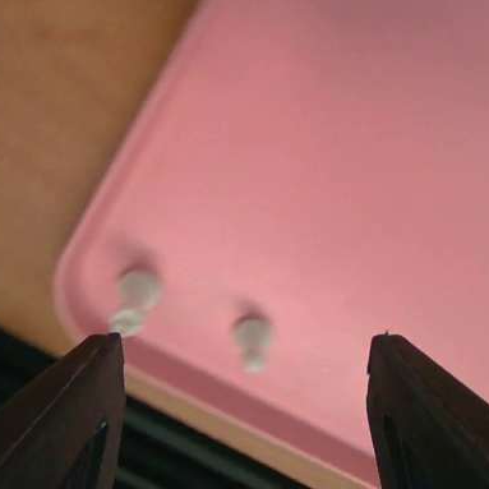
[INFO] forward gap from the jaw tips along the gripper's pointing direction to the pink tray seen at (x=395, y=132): 0.11m
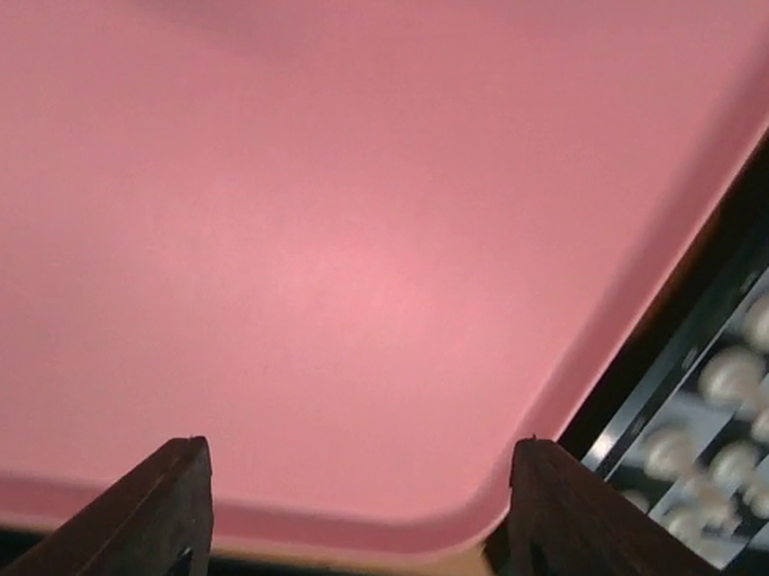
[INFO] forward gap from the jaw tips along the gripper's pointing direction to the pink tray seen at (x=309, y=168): 0.09m
